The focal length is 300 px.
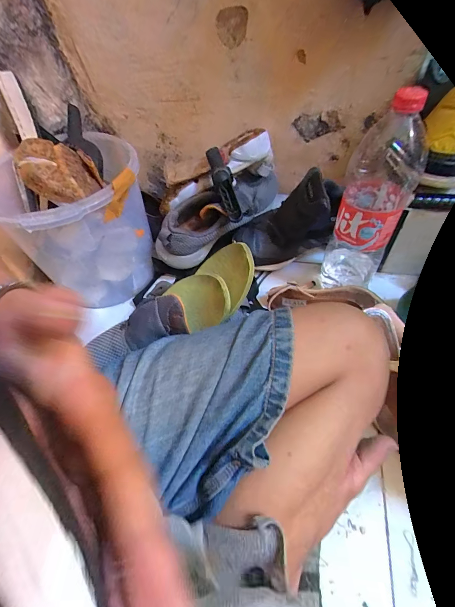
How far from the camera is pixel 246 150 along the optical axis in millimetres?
537

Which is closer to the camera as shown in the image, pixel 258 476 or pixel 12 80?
pixel 258 476

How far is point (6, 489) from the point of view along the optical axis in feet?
0.278

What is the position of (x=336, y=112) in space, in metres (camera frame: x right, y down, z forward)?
(0.193, -0.338, 0.527)

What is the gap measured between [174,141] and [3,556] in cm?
69.5

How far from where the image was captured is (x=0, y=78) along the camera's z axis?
0.422m

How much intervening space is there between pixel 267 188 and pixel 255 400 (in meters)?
0.466

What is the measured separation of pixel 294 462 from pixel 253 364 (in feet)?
0.304

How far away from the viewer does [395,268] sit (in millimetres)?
563

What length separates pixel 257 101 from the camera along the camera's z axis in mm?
556

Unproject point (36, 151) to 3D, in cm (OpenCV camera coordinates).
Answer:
(-24.2, -19.3, 37.6)

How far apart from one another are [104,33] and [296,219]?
0.460 m

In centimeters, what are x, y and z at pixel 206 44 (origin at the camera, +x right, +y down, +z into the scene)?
(-3.3, -41.7, 47.8)

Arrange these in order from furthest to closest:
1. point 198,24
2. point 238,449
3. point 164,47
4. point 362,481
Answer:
1. point 164,47
2. point 198,24
3. point 362,481
4. point 238,449

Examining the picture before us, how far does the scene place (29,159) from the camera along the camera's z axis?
369 mm

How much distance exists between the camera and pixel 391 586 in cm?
32.3

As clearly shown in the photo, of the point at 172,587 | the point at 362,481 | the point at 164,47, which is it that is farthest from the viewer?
the point at 164,47

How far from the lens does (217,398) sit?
285 mm

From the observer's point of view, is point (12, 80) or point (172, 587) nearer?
point (172, 587)

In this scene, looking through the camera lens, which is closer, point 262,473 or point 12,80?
point 262,473

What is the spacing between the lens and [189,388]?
29.5 cm

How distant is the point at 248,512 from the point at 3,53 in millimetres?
740

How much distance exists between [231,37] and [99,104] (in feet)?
0.953
